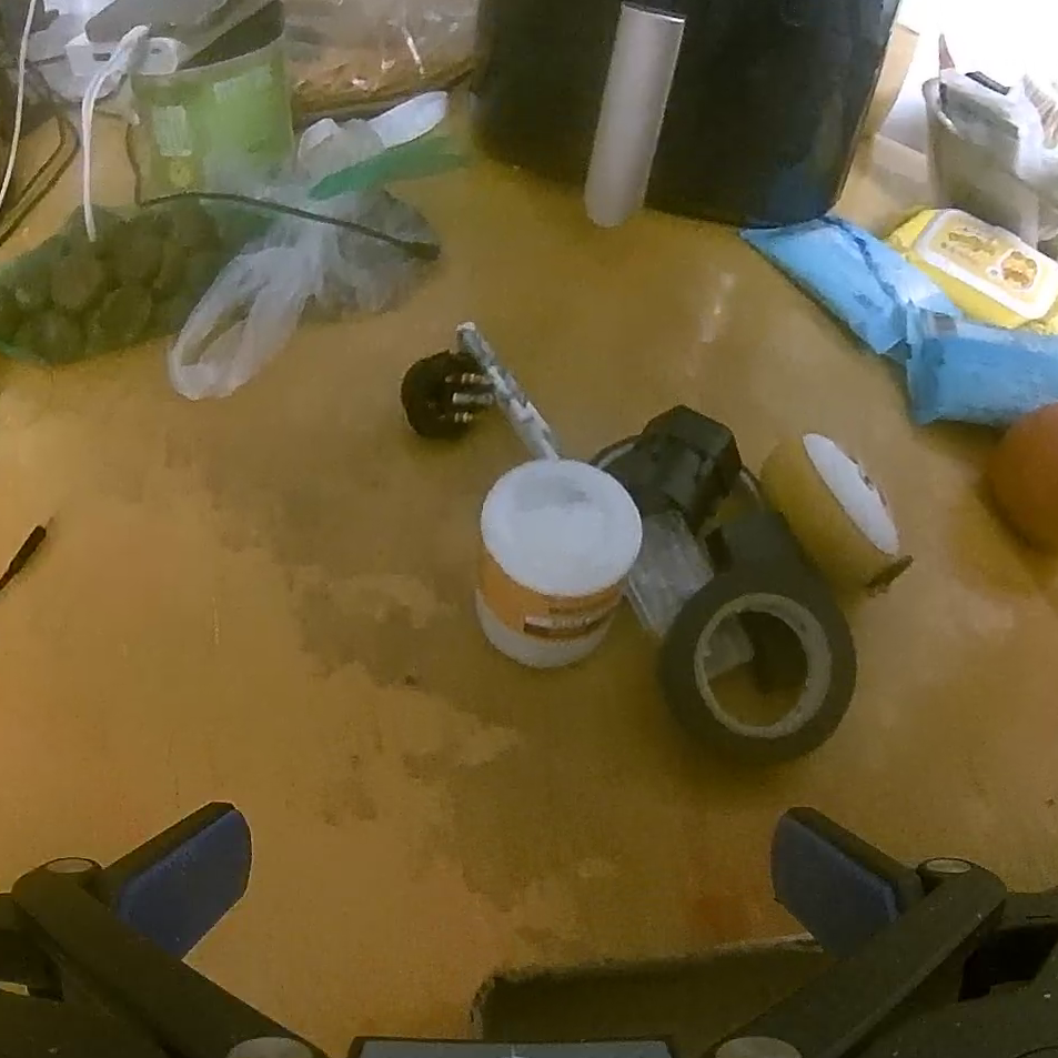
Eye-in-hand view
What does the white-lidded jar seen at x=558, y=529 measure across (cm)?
~4.9 centimetres
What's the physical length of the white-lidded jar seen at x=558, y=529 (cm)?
~7.5 centimetres
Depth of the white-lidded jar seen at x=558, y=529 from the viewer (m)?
~0.272 metres
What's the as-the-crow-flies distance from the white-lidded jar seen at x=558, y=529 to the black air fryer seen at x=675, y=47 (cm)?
~26.5 centimetres
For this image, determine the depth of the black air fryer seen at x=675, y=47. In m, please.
~0.326 metres
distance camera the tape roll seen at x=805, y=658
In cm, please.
~29.5 centimetres
